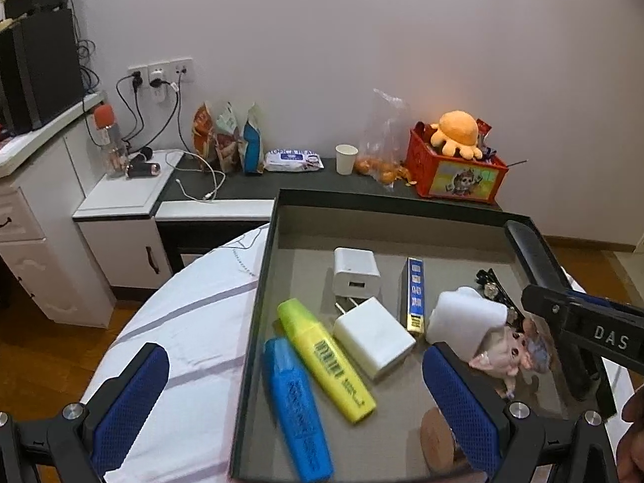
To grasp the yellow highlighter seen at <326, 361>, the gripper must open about 1.0in.
